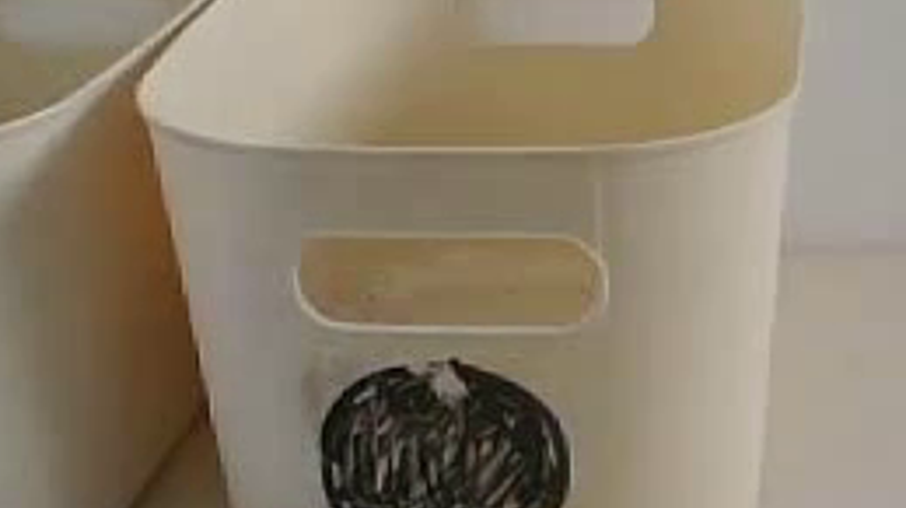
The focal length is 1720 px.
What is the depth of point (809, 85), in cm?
66.5
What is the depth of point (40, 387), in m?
0.48
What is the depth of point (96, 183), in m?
0.48
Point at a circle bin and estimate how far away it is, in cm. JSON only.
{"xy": [459, 211], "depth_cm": 41.8}
